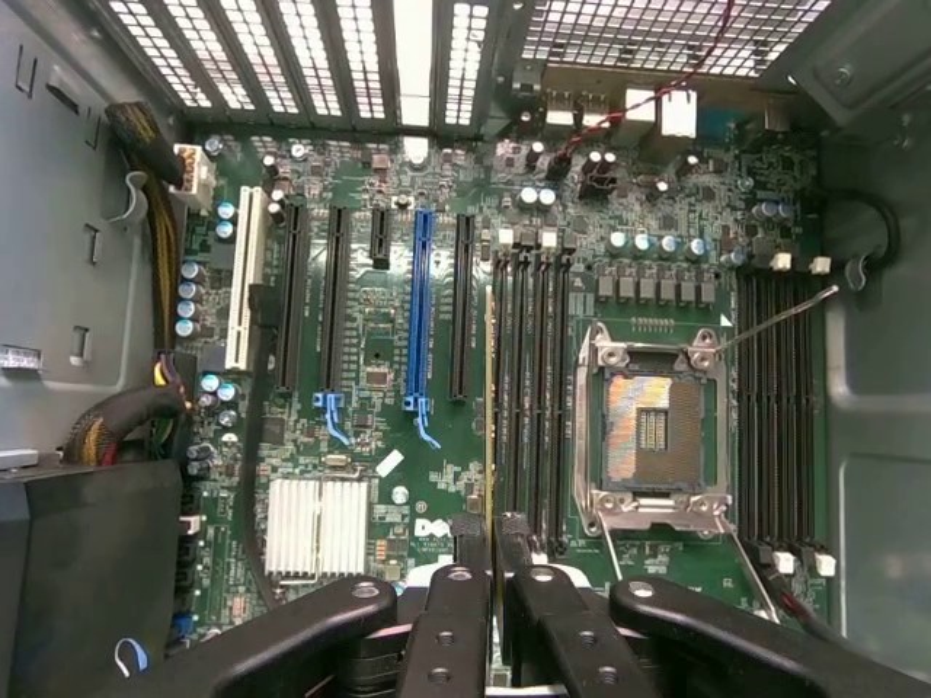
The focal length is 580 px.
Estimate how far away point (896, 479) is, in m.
0.246
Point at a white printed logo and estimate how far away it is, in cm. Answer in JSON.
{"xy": [429, 530], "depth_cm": 26.9}
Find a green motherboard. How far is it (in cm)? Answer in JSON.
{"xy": [377, 362], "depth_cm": 27.6}
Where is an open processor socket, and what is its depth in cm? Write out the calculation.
Location: (648, 429)
Edges: (650, 344), (652, 525)
Size in the image = sqrt((652 - 650)^2 + (525 - 344)^2) = 181 px
Real size: about 8.6 cm
Depth = focal length * real size / size in the image = 580 * 8.6 / 181 = 27.6 cm
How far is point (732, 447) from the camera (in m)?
0.282
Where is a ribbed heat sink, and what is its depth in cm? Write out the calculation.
Location: (317, 527)
Edges: (267, 525), (368, 529)
Size in the image = sqrt((368 - 267)^2 + (529 - 525)^2) = 101 px
Real size: about 4.5 cm
Depth = focal length * real size / size in the image = 580 * 4.5 / 101 = 25.8 cm
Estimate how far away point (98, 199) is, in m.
0.216
